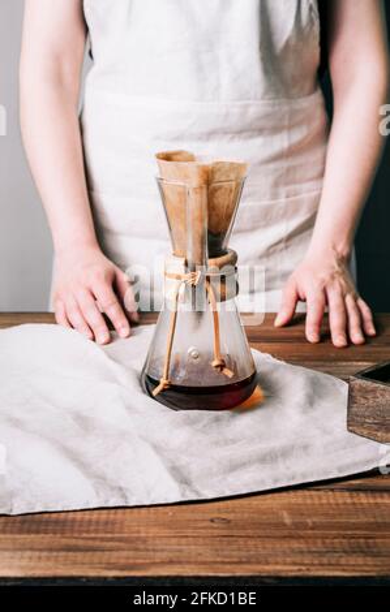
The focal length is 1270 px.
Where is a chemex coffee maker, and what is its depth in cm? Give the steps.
Position in the image: (198, 289)
Edges: (198, 156), (198, 409)
Size in the image = 409 - 156 = 253 px
Physical size ≈ 23.0 cm
Distance = focal length × physical size / size in the image = 1270 × 23.0 / 253 = 115.5 cm
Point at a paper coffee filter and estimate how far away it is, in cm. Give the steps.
Position in the image: (196, 194)
Edges: (197, 156), (200, 262)
Size in the image = √((200 - 197)² + (262 - 156)²) = 106 px
Physical size ≈ 9.3 cm
Distance = focal length × physical size / size in the image = 1270 × 9.3 / 106 = 111.4 cm
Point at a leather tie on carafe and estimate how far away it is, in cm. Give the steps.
Position in the image: (172, 327)
Edges: (167, 388), (197, 271)
Size in the image = √((197 - 167)² + (388 - 271)²) = 121 px
Physical size ≈ 11.0 cm
Distance = focal length × physical size / size in the image = 1270 × 11.0 / 121 = 115.5 cm
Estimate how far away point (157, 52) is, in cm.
165.6
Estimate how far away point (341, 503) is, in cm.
104.6
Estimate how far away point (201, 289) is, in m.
1.148
